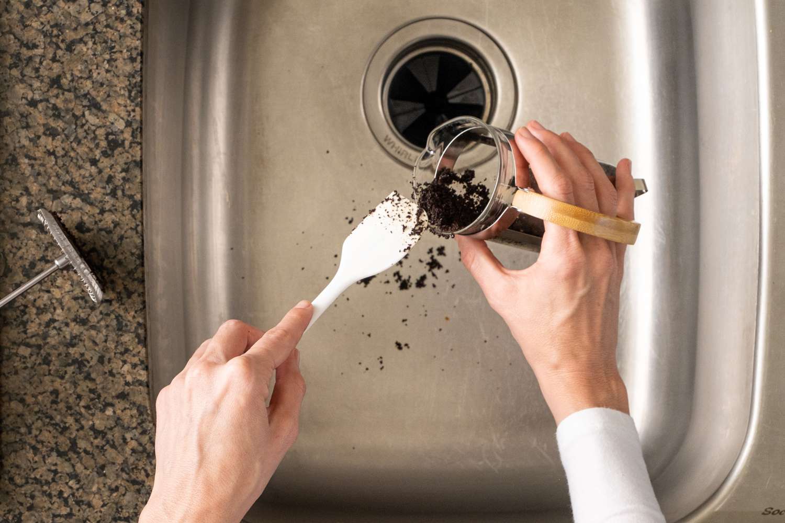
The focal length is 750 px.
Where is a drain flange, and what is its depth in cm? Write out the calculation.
Pixel: (434, 84)
Edges: (363, 111), (505, 56)
Apparent size = √((505 − 363)² + (111 − 56)²) = 152 px
True size ≈ 11.4 cm
Distance = focal length × true size ÷ apparent size = 750 × 11.4 ÷ 152 = 56.2 cm
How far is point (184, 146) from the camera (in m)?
0.567
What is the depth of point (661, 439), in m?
0.558
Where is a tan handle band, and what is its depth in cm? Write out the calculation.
Pixel: (575, 217)
Edges: (513, 197), (637, 236)
Apparent size = √((637 − 513)² + (236 − 197)²) = 130 px
True size ≈ 7.5 cm
Distance = focal length × true size ÷ apparent size = 750 × 7.5 ÷ 130 = 43.3 cm
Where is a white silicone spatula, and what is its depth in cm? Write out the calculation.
Pixel: (372, 248)
Edges: (306, 329), (413, 202)
Apparent size = √((413 − 306)² + (329 − 202)²) = 166 px
True size ≈ 10.8 cm
Distance = focal length × true size ÷ apparent size = 750 × 10.8 ÷ 166 = 48.8 cm
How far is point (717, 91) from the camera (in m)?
0.540
